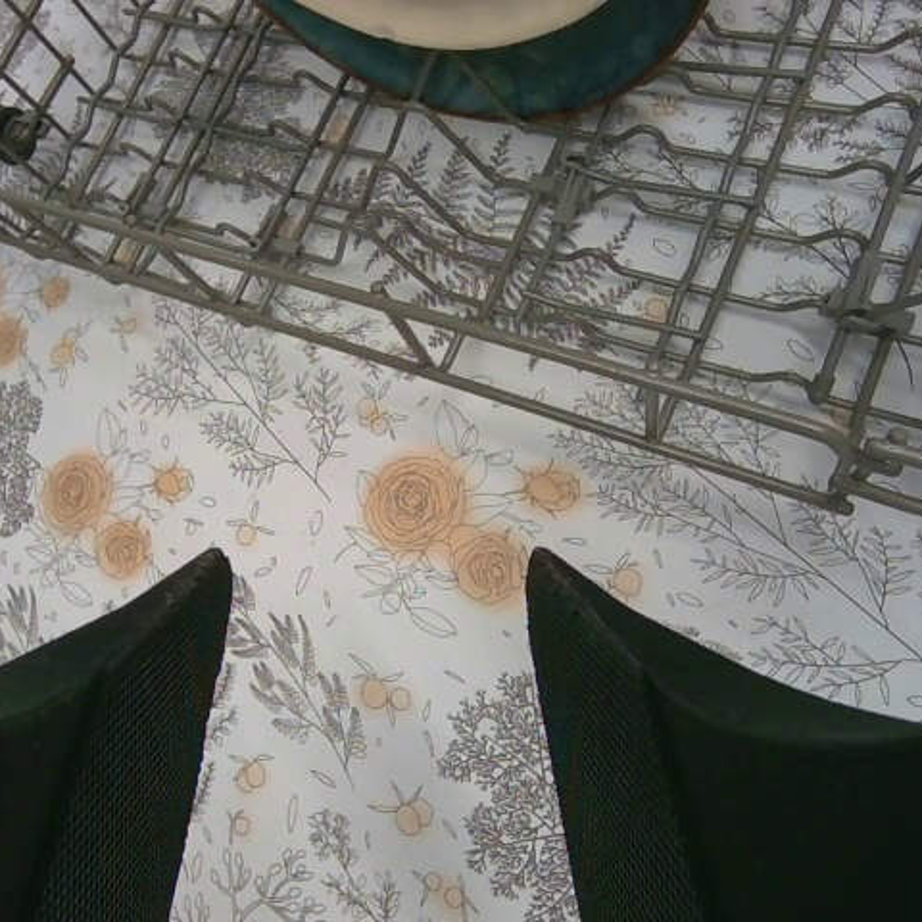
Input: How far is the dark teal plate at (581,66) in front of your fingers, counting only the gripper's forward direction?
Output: 22.7 cm in the pointing direction.
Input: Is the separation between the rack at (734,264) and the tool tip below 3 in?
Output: No
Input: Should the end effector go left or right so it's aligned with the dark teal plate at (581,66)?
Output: Right, that's it.
